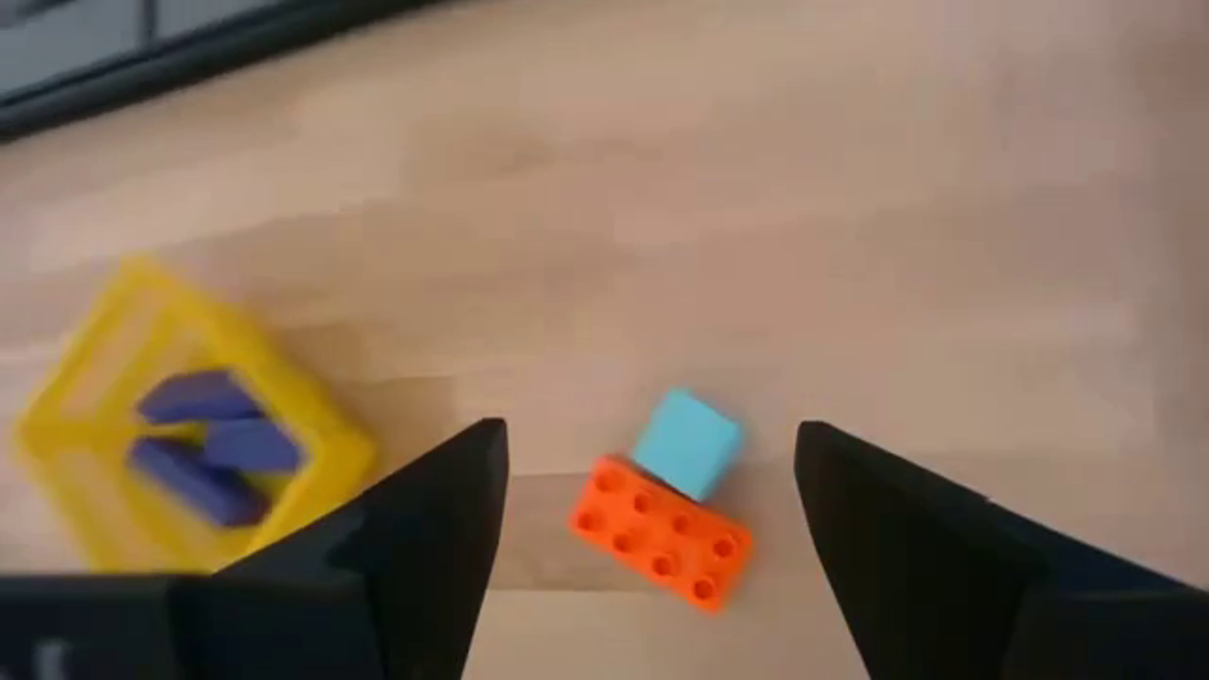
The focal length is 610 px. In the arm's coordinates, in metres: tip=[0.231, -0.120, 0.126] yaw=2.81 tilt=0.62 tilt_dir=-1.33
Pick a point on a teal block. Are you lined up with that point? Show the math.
Teal block: at (684, 444)
Spot straight below the gripper: (756, 431)
Error right in the picture ~ -0.022 m
Error up in the picture ~ -0.004 m
Picture right, in the arm's axes = (cos(yaw), sin(yaw)) = (cos(2.81), sin(2.81)) = (-0.946, 0.326)
Picture up, in the arm's axes = (-sin(yaw), cos(yaw)) = (-0.326, -0.946)
Move = error right * picture right + error up * picture up = -0.022 * (-0.946, 0.326) + (-0.004) * (-0.326, -0.946) = (0.022, -0.003) m
New position = tip + move = (0.231, -0.120) + (0.022, -0.003) = (0.253, -0.123) m
Distance to move = sqrt(0.022**2 + (-0.003)**2) = 0.022 m
Lined up (within 0.02 m)? 0.022 >= 0.02, so no
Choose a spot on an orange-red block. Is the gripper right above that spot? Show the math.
Orange-red block: at (662, 535)
Spot straight below the gripper: (756, 431)
Error right in the picture ~ -0.033 m
Error up in the picture ~ -0.038 m
Picture right, in the arm's axes = (cos(yaw), sin(yaw)) = (cos(2.81), sin(2.81)) = (-0.946, 0.326)
Picture up, in the arm's axes = (-sin(yaw), cos(yaw)) = (-0.326, -0.946)
Move = error right * picture right + error up * picture up = -0.033 * (-0.946, 0.326) + (-0.038) * (-0.326, -0.946) = (0.044, 0.025) m
New position = tip + move = (0.231, -0.120) + (0.044, 0.025) = (0.275, -0.095) m
Distance to move = sqrt(0.044**2 + 0.025**2) = 0.051 m
Lined up (within 0.02 m)? 0.051 >= 0.02, so no
